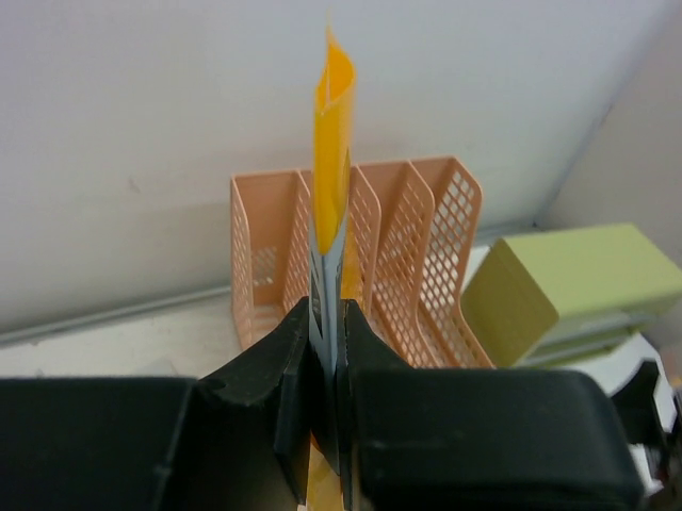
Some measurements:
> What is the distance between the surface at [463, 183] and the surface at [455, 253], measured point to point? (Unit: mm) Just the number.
112
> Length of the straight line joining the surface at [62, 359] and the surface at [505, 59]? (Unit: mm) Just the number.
781
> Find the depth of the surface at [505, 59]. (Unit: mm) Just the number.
640
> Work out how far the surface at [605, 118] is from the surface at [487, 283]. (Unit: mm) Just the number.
501
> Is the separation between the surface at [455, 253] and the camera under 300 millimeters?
No
